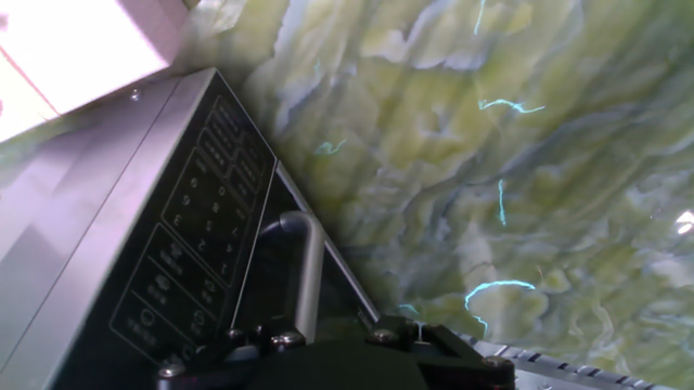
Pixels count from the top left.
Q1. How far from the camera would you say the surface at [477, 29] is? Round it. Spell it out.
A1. Thirty-one centimetres.

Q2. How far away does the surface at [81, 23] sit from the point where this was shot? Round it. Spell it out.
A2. Twenty-four centimetres.

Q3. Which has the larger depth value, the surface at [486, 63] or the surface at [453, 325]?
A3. The surface at [453, 325].

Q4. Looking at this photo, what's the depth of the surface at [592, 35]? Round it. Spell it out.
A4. Thirty-one centimetres.

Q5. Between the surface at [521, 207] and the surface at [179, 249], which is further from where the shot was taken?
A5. The surface at [521, 207].

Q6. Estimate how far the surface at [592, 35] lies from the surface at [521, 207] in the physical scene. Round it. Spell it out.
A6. Fifteen centimetres.

